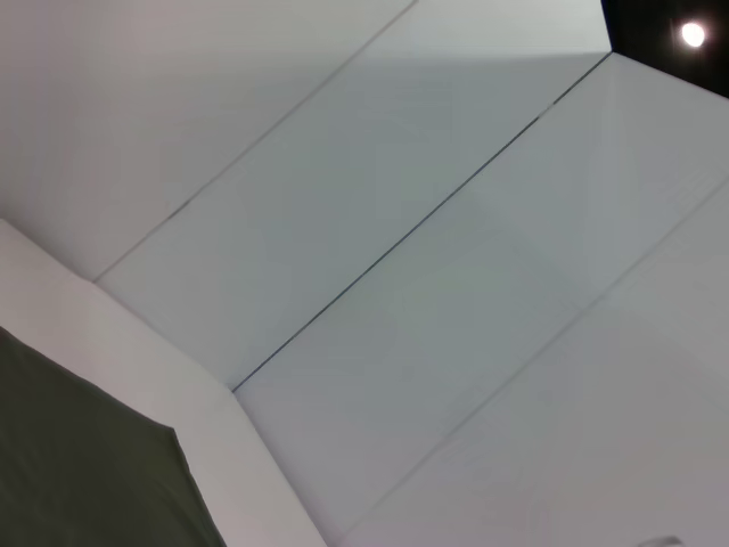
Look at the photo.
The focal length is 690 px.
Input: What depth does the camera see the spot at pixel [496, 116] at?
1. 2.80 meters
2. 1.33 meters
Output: 2
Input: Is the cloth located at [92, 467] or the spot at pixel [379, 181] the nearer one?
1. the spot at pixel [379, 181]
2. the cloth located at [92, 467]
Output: 2
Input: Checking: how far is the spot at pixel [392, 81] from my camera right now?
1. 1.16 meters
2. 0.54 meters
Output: 1
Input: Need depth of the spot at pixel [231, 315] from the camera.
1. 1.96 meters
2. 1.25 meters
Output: 2
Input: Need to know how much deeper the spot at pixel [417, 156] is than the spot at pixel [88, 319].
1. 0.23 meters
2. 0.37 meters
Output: 2
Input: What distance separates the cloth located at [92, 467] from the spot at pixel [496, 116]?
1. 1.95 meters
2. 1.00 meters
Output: 2
